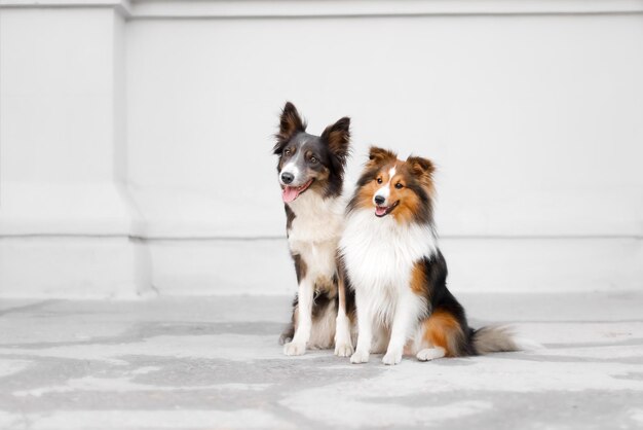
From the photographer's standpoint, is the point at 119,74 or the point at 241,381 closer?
the point at 241,381

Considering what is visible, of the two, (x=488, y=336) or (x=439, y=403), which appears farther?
(x=488, y=336)

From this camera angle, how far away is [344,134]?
424cm

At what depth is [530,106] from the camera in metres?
6.91

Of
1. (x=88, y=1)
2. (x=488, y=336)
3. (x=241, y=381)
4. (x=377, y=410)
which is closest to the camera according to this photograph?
(x=377, y=410)

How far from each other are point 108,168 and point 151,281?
0.95 meters

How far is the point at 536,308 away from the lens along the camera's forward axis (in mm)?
5996

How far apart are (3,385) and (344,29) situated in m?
4.47

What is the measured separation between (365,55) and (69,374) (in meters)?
4.16

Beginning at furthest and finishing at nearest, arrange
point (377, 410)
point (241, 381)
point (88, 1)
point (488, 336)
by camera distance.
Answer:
1. point (88, 1)
2. point (488, 336)
3. point (241, 381)
4. point (377, 410)

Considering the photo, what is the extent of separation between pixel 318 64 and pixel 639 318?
3.13 m

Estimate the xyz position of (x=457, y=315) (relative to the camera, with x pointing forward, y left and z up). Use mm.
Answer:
(4035, -635, -467)

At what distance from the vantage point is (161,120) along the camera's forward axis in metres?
6.96

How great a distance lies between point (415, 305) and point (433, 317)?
12cm

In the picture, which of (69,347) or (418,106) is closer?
(69,347)

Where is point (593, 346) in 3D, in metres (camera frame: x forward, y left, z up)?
(4.38, -1.38, -0.66)

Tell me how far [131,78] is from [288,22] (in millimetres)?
1339

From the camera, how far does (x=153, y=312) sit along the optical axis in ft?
19.3

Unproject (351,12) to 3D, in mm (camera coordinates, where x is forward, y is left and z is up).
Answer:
(6887, -241, 1607)

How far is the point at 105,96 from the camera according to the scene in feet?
21.8

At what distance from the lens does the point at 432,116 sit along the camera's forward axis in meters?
6.91

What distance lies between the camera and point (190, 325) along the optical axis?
5.27 m

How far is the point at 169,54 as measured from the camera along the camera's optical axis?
6.97 meters
